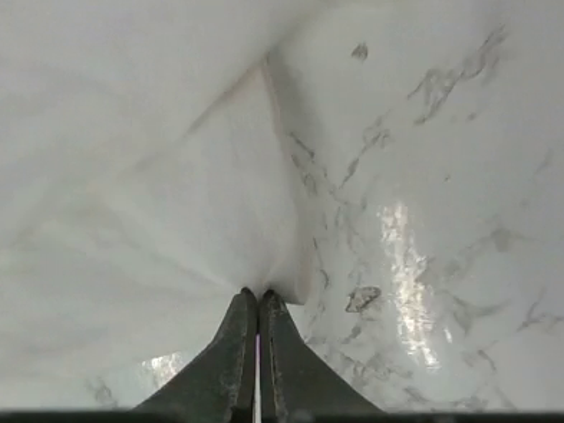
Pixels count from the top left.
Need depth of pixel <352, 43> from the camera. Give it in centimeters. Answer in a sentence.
The photo places pixel <352, 43> at a depth of 18.3 centimeters.
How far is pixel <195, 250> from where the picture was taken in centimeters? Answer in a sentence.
The distance between the lens and pixel <195, 250> is 18.4 centimeters.
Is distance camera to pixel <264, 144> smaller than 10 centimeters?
no
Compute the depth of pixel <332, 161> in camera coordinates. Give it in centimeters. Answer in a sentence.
The camera's distance to pixel <332, 161> comes out to 18.7 centimeters.
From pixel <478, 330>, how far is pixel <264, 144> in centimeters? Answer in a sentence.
The distance of pixel <478, 330> from pixel <264, 144> is about 9.6 centimeters.
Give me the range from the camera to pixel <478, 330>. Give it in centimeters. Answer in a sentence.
The depth of pixel <478, 330> is 19.0 centimeters.
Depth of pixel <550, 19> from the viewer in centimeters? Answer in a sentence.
From the lens, pixel <550, 19> is about 17.9 centimeters away.
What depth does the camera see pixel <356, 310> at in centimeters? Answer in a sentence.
Pixel <356, 310> sits 19.2 centimeters from the camera.
